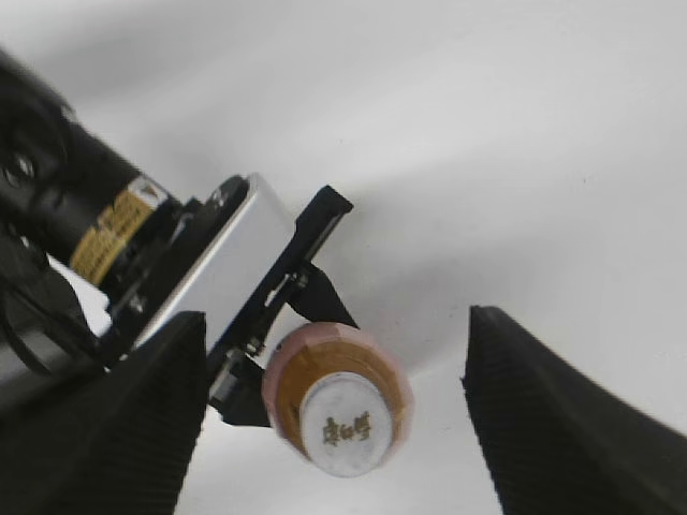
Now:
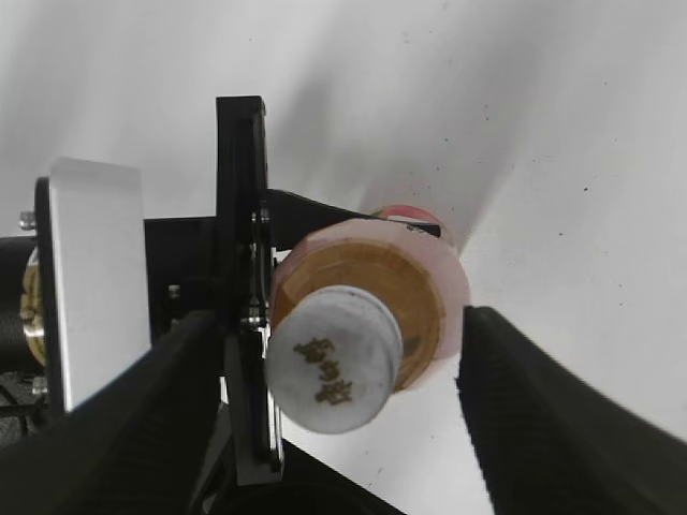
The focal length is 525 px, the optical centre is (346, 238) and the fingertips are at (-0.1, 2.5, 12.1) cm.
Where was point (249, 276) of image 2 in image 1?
[260, 316]
